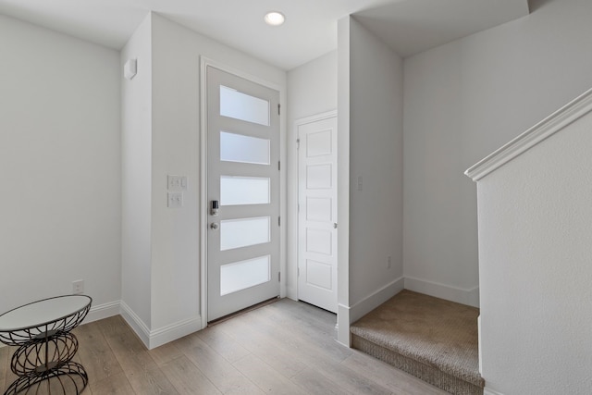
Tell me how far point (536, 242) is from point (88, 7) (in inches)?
131

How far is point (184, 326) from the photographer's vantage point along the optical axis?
2275 millimetres

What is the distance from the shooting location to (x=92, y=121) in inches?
100.0

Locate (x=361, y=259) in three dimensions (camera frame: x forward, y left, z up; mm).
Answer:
(2291, -559, -531)

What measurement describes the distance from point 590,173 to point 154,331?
2.87 meters

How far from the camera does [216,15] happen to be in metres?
2.12

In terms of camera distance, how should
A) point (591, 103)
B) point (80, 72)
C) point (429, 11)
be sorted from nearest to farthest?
point (591, 103), point (429, 11), point (80, 72)

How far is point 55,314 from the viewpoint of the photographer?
1.68 metres

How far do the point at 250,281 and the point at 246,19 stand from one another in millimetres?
2423

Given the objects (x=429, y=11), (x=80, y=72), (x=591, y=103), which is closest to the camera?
(x=591, y=103)

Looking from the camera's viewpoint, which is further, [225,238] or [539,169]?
[225,238]

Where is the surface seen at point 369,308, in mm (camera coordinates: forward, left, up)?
(2369, -652, -984)

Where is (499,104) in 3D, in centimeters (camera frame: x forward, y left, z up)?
(232, -176, 81)

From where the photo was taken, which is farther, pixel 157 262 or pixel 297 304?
pixel 297 304

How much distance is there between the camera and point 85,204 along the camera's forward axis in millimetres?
2502

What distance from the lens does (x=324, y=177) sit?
2789mm

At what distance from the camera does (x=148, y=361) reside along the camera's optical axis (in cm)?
194

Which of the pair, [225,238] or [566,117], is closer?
[566,117]

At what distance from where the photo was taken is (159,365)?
189cm

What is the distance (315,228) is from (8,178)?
2669 millimetres

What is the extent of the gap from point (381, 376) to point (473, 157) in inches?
78.7

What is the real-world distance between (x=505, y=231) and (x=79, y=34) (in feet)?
11.9

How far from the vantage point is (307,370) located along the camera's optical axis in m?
1.84
